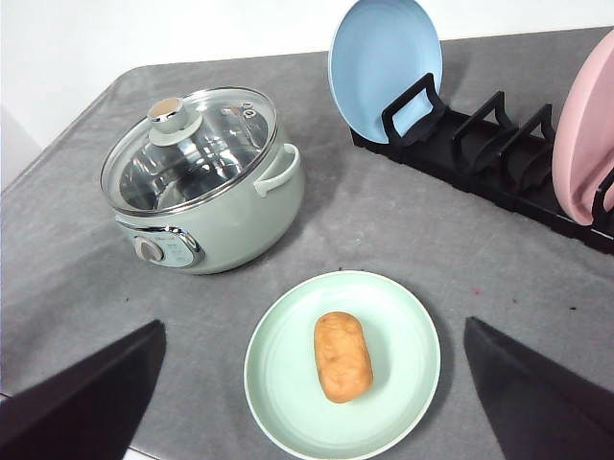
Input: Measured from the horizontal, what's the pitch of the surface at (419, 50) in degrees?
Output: 63°
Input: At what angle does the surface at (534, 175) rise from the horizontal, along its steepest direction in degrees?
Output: 30°
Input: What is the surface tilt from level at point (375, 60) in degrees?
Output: 72°
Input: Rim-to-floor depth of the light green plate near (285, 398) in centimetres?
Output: 2 centimetres
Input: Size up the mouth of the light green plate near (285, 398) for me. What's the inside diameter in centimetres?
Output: 19 centimetres
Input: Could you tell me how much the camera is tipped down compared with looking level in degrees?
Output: 47°
